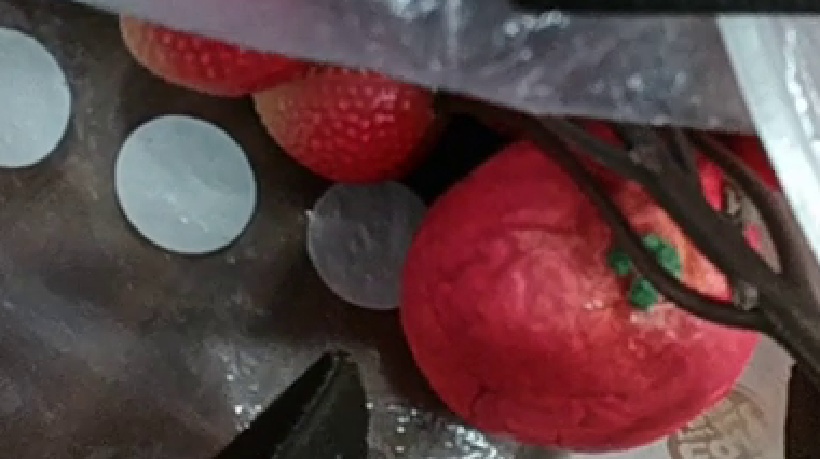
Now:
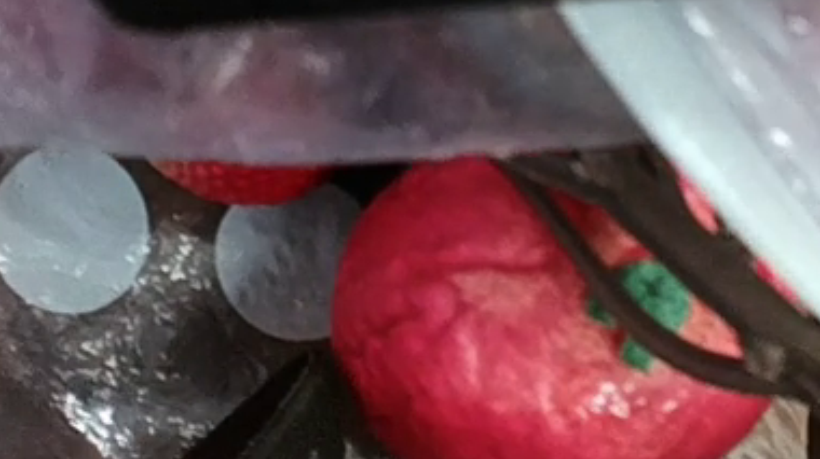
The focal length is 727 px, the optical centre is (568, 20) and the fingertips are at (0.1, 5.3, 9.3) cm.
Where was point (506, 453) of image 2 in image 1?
[537, 368]
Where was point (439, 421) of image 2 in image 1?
[489, 340]
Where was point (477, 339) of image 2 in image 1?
[527, 276]
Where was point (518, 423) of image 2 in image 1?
[549, 341]
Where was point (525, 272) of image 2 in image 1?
[564, 233]
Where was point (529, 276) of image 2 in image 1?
[567, 236]
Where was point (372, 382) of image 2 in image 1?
[437, 320]
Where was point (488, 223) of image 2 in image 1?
[541, 197]
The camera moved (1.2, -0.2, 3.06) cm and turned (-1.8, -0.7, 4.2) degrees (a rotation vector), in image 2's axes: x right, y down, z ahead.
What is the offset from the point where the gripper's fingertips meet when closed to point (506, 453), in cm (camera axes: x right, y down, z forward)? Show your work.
Same point in image 1: (537, 368)
Lens distortion: too large to triangulate
Depth: about 7.8 cm
Right of the camera: about -0.8 cm
Down from the camera: about 5.3 cm
Offset = (right, down, depth) - fingertips = (-0.8, 5.3, 7.8) - (0.1, 5.3, 9.3) = (-0.9, 0.0, -1.5) cm
If I closed now, would that point be between the fingertips? yes
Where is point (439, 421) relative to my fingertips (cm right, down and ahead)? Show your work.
Same point in image 1: (489, 340)
Lens distortion: too large to triangulate
Depth: about 7.9 cm
Right of the camera: about -1.6 cm
Down from the camera: about 4.9 cm
Offset = (right, down, depth) - fingertips = (-1.6, 4.9, 7.9) - (0.1, 5.3, 9.3) = (-1.7, -0.4, -1.4) cm
If I closed now, would that point be between the fingertips? yes
